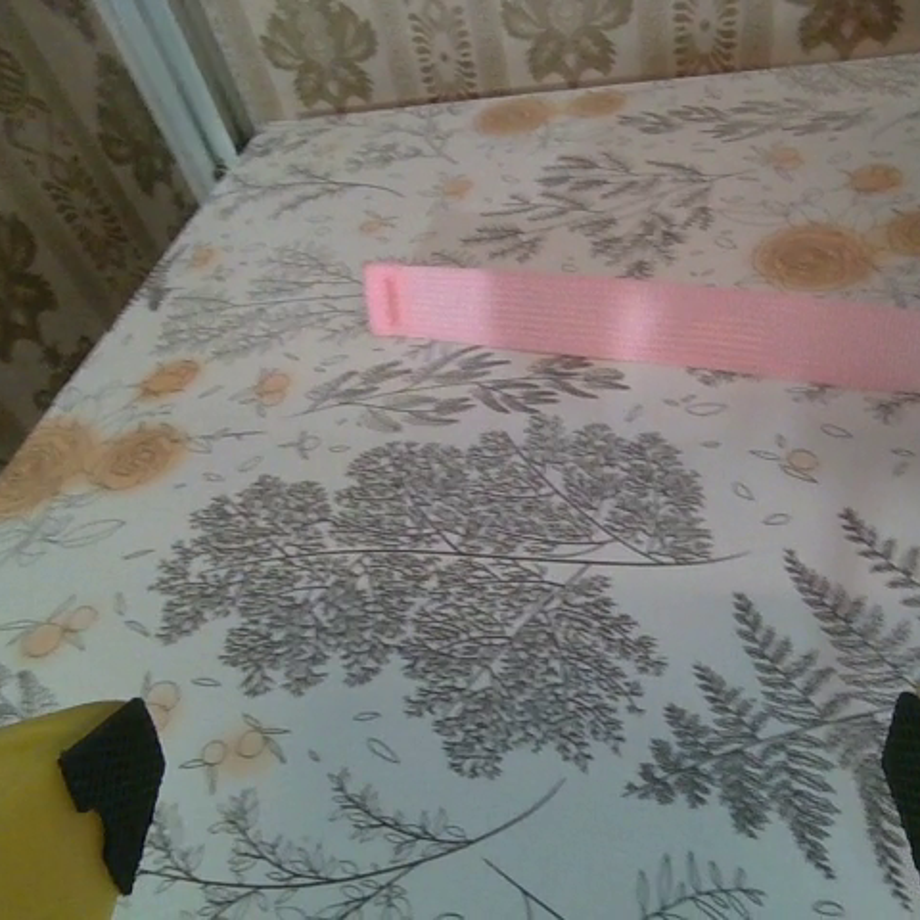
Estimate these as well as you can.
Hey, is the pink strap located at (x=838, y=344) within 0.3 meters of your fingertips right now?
Yes
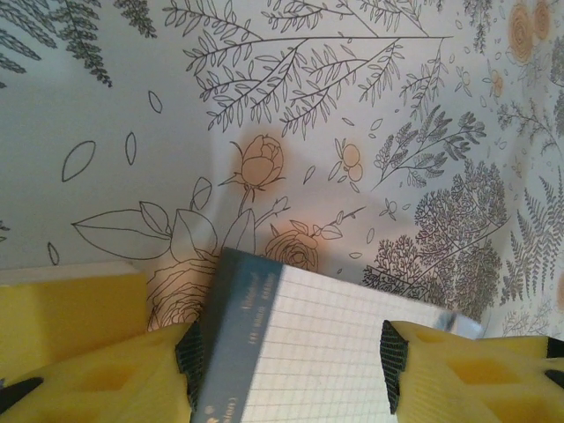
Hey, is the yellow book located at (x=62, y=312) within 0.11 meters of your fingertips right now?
Yes
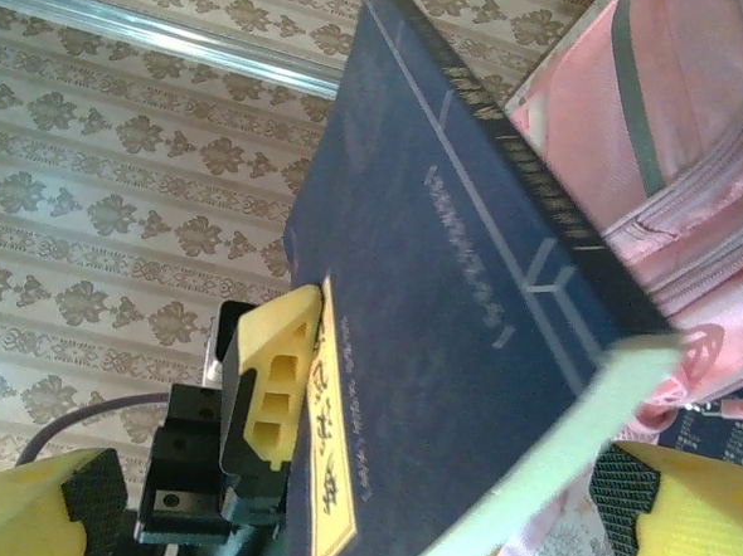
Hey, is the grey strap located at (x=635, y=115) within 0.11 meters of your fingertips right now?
No
